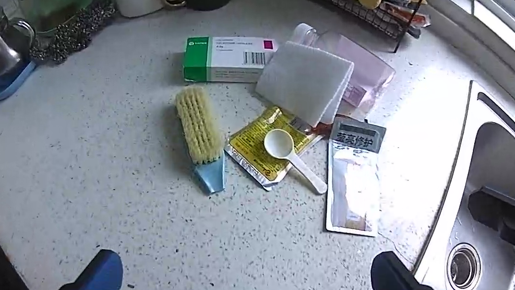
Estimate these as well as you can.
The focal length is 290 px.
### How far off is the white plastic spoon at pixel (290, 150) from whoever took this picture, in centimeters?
approximately 29 centimeters

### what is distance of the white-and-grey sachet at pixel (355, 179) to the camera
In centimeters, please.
approximately 29 centimeters

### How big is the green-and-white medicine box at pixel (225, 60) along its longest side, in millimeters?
approximately 100 millimeters

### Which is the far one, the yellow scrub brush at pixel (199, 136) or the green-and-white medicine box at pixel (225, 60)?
the green-and-white medicine box

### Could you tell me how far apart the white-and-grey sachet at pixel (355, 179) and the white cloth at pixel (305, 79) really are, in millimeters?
approximately 118 millimeters

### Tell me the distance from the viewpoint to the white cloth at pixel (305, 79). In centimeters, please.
approximately 29 centimeters

